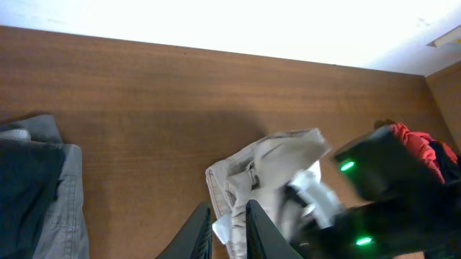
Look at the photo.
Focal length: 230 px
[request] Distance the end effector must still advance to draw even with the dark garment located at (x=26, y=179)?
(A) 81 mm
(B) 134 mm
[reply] B
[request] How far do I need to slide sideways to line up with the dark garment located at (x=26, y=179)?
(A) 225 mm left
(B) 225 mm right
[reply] A
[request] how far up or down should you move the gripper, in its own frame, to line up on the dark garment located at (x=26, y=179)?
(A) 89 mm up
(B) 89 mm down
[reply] B
